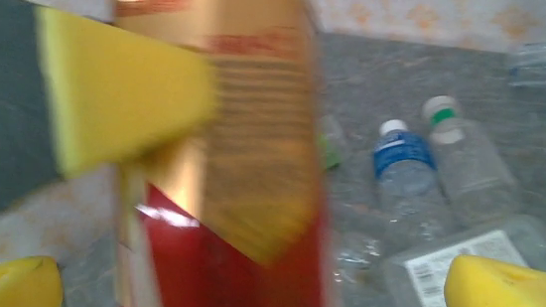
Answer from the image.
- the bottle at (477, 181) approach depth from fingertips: 240 millimeters
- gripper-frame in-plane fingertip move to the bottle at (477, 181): Right 216 millimeters, then down 134 millimeters
